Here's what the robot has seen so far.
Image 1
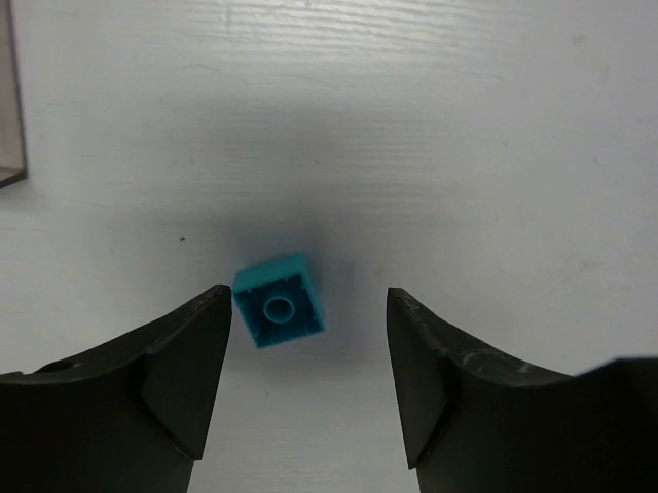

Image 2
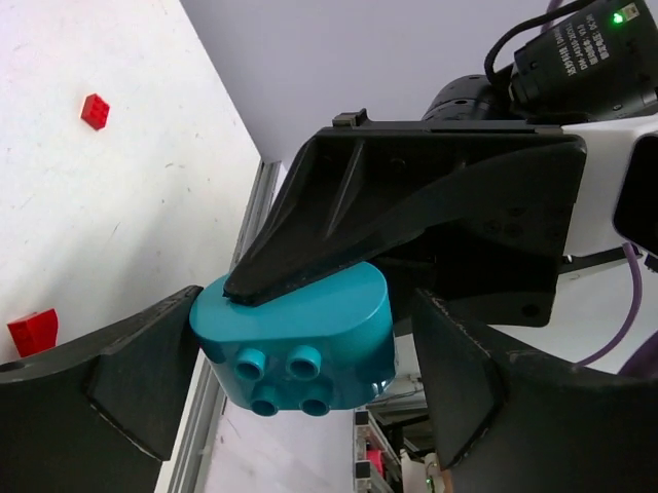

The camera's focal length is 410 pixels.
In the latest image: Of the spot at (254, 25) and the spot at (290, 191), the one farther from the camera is the spot at (254, 25).
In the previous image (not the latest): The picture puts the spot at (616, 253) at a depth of 0.192 m.
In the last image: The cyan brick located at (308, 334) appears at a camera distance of 0.109 m.
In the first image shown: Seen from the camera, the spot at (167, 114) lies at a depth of 0.160 m.
